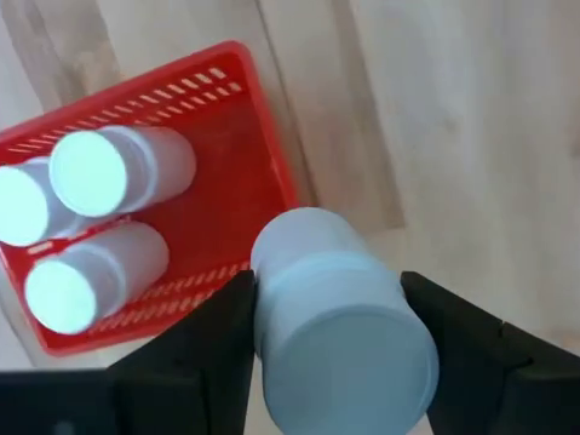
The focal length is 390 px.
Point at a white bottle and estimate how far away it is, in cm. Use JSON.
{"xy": [84, 282], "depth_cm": 17.7}
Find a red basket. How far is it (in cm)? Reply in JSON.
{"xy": [199, 96], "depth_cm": 20.2}
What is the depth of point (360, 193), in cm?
22.4
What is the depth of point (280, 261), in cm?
9.9
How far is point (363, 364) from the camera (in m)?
0.078
